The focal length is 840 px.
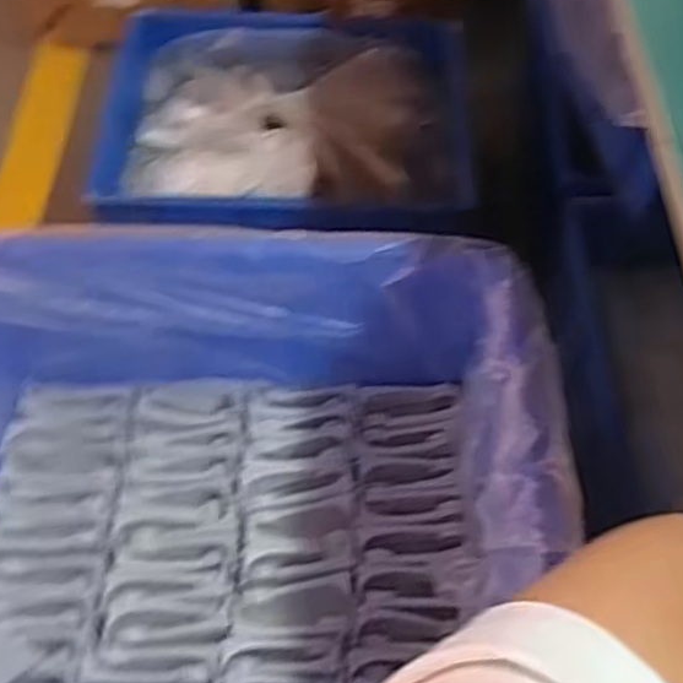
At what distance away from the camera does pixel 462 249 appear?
74.0cm

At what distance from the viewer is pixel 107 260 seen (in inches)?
28.64

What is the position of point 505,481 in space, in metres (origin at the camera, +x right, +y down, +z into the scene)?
(0.126, 0.105, 0.643)

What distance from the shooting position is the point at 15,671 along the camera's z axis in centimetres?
79.7

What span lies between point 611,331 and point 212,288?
1.709ft

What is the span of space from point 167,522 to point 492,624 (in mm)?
687

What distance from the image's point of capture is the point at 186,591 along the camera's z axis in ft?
2.83

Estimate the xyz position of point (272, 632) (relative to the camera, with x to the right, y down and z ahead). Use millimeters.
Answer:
(-62, 268, 819)

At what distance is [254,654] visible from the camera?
815 millimetres

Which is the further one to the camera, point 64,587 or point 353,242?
point 64,587

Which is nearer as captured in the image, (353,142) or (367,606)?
(367,606)

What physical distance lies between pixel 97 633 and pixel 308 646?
7.64 inches

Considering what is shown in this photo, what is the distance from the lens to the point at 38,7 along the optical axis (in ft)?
5.18

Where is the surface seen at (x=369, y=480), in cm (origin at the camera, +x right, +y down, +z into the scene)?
(3.2, 14.3, 89.6)

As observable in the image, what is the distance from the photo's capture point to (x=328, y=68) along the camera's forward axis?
1277 mm

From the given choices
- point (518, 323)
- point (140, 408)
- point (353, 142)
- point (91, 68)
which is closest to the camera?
point (518, 323)

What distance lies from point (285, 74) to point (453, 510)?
761 millimetres

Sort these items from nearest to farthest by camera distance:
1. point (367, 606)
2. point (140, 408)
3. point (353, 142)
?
point (367, 606)
point (140, 408)
point (353, 142)

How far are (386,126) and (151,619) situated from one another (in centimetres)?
73.7

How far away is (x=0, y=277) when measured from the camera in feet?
2.35

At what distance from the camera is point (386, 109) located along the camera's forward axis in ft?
4.03

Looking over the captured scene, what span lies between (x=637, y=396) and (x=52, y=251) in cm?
68.4

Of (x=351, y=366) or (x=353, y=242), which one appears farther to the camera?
(x=351, y=366)
